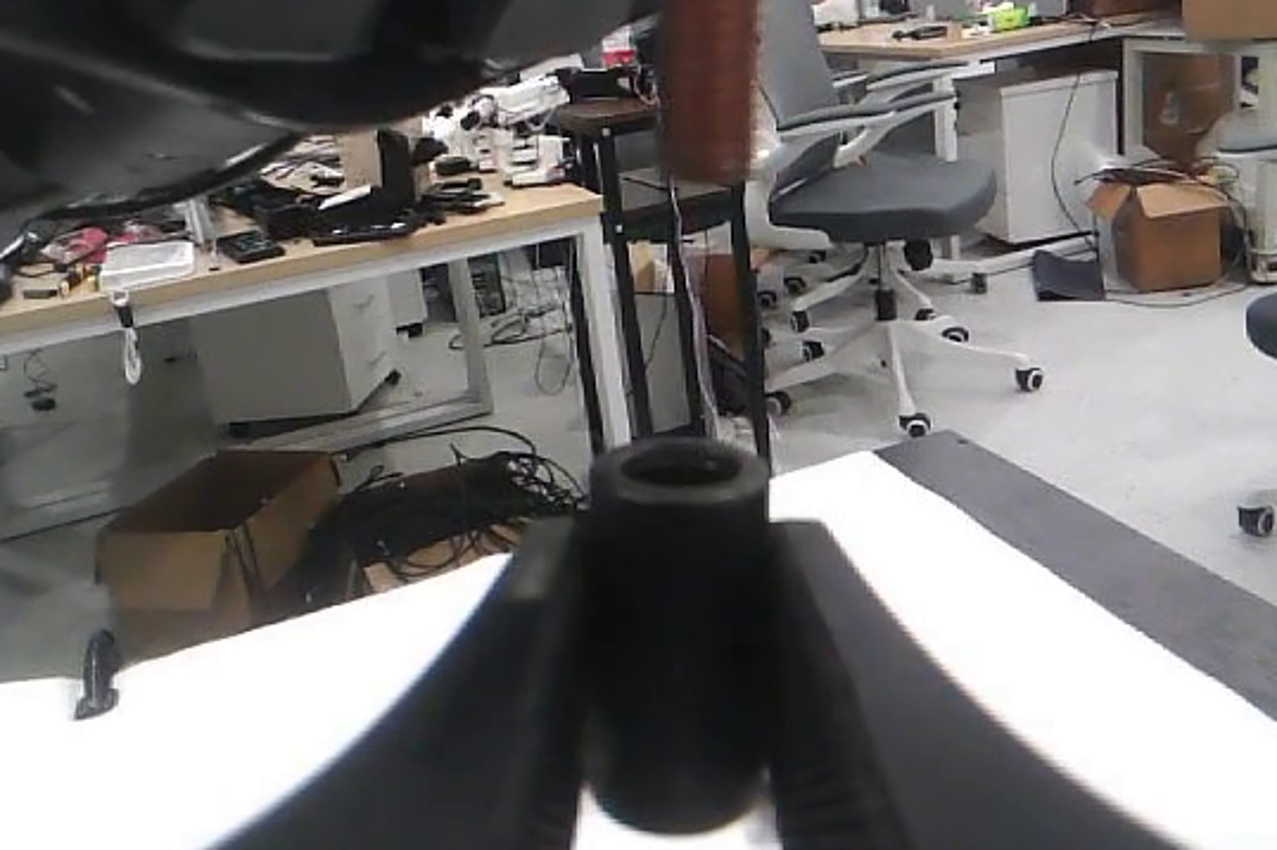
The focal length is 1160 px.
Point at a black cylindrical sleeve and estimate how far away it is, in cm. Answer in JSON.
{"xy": [677, 658], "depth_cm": 10.7}
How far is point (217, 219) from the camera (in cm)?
202.1
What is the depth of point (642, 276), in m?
2.605
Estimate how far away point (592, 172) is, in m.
2.103
